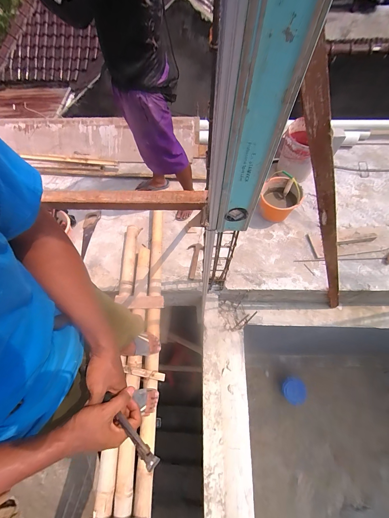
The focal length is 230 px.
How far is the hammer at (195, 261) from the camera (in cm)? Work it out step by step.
Opposite edges: (198, 242), (188, 279)
True span across the view ≈ 26.4 cm
Span in the image = √((198 - 188)² + (279 - 242)²) = 38 px
Distance from the camera = focal length · true span / span in the image = 230 · 26.4 / 38 = 159.8 cm
